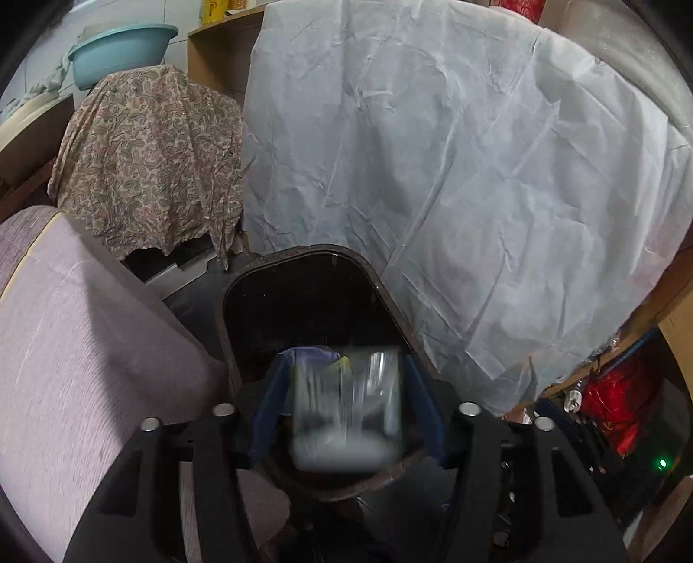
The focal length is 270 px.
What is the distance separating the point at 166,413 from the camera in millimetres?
141

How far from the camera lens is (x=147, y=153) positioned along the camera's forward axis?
446 mm

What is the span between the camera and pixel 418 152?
262mm

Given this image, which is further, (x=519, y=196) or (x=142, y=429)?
(x=519, y=196)

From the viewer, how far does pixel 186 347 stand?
250mm

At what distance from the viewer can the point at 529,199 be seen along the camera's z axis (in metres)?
0.203

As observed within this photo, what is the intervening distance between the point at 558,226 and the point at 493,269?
0.086 meters

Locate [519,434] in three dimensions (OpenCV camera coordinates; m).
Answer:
(0.055, 0.046, 0.062)

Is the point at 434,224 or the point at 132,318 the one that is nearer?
the point at 132,318

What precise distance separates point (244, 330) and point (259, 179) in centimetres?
34.3

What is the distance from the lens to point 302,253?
0.361 meters

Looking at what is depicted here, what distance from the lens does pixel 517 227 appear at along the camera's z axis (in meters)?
0.219

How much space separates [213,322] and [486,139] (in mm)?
929

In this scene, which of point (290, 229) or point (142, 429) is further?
point (290, 229)

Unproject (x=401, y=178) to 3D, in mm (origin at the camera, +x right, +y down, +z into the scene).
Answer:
(64, -134, 295)

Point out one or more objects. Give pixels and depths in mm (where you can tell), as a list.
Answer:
- teal basin [121, 48]
- crumpled white sheet [455, 173]: 244 mm
- paisley cloth [147, 156]: 450 mm
- dark brown waste bin [303, 257]: 363 mm

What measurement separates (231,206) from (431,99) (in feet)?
2.388

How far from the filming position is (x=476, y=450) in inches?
2.14
